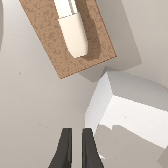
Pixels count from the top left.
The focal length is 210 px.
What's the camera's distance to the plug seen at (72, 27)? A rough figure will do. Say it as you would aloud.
thirteen centimetres

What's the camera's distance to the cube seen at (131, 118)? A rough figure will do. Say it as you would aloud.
fifteen centimetres

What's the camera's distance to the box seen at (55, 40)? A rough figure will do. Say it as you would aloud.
fifteen centimetres

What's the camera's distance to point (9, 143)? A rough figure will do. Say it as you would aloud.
twenty-three centimetres

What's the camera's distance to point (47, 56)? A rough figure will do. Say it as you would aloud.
nineteen centimetres

